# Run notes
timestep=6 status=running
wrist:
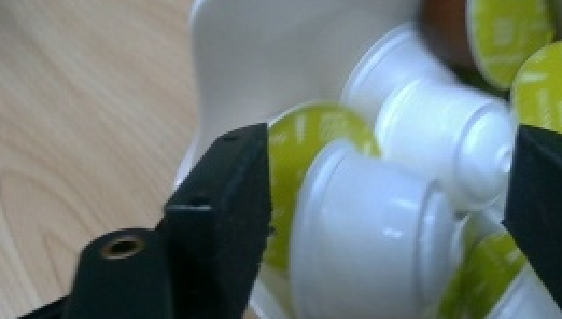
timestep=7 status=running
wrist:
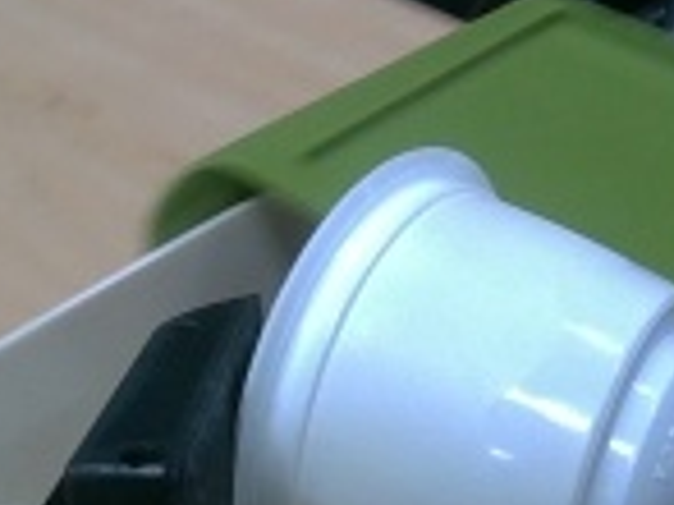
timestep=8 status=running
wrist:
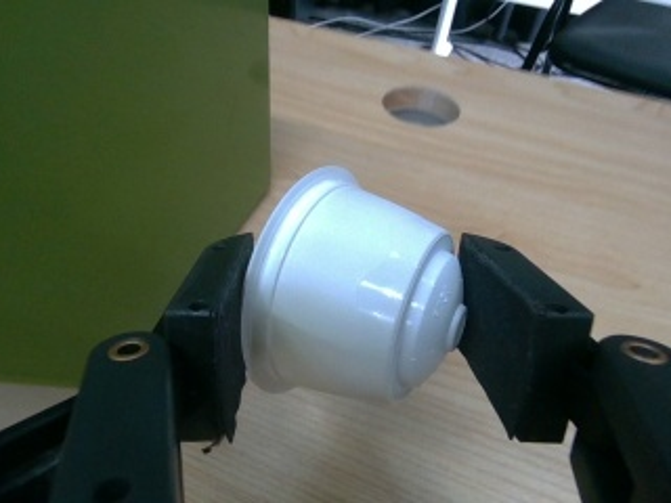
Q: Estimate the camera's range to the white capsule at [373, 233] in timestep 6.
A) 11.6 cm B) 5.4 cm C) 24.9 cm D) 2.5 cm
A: A)
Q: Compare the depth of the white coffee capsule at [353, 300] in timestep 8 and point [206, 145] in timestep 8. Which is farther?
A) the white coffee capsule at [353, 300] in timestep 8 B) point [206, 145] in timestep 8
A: B)
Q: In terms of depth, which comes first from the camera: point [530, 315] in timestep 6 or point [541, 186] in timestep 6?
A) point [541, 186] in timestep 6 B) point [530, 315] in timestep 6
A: A)
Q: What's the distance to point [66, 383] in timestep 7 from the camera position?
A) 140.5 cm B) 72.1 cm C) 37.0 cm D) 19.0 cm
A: D)
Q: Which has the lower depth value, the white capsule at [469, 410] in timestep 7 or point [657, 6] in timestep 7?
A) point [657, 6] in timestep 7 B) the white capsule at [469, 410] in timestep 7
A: B)
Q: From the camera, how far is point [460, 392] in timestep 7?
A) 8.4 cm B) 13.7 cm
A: A)
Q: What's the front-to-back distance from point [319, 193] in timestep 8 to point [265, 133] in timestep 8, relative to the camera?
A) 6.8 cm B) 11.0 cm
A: B)
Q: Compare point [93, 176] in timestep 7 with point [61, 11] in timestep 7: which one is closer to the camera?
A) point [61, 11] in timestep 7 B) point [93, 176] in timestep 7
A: B)
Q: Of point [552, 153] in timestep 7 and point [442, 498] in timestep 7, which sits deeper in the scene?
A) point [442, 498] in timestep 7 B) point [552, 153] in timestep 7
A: B)
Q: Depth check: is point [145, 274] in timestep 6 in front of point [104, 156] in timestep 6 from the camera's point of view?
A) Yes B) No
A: A)
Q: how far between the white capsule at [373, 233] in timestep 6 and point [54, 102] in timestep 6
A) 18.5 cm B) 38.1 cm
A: A)
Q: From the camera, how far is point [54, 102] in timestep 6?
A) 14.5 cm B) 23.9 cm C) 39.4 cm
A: B)
